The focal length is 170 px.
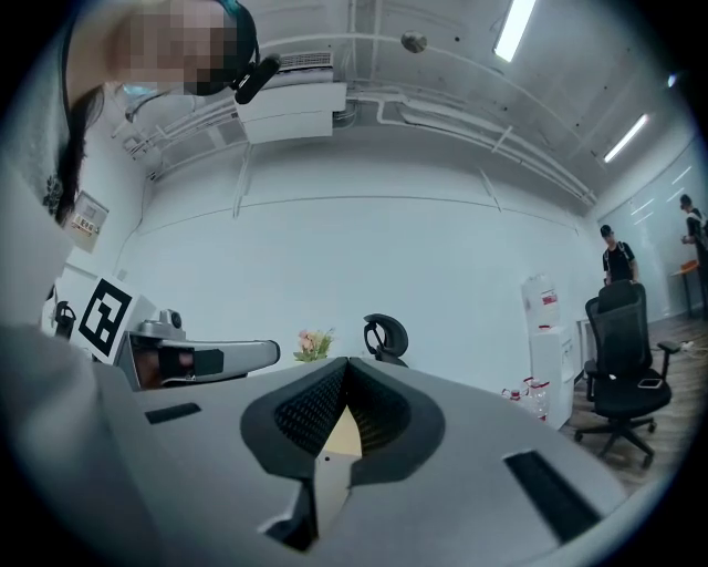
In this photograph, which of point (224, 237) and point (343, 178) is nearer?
point (224, 237)

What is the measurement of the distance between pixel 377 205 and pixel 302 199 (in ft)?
2.029

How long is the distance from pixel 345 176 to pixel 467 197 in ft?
3.975

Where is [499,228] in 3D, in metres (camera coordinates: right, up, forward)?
(1.439, 0.482, 1.278)

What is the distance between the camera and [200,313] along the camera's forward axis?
0.968 metres

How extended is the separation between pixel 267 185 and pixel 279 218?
0.458 metres

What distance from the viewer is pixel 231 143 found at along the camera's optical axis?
1377 millimetres

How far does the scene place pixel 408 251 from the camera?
1155 mm

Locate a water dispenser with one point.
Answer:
(548, 350)

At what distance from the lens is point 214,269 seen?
1.073 m

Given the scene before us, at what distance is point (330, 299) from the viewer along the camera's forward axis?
1035 millimetres

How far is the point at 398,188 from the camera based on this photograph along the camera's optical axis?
134.8cm

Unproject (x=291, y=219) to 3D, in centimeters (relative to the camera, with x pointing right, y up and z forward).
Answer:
(-46.5, 45.2, 121.4)

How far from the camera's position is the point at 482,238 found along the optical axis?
1227mm

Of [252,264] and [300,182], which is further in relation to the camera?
[300,182]

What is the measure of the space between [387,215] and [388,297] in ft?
2.126

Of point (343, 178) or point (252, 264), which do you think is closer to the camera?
point (252, 264)

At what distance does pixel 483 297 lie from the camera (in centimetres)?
106.4
